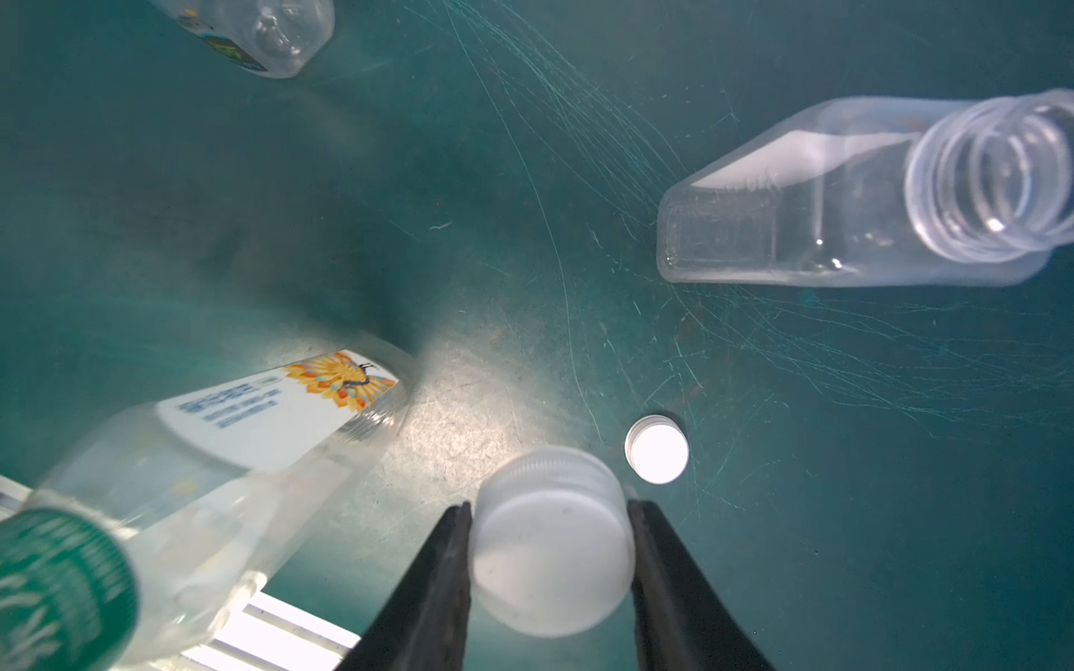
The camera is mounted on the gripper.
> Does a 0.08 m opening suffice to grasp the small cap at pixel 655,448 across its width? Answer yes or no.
yes
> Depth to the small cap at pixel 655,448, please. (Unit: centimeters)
25.3 cm
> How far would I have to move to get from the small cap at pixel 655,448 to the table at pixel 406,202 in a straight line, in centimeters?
22.2 cm
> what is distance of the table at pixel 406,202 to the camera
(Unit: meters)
0.240 m
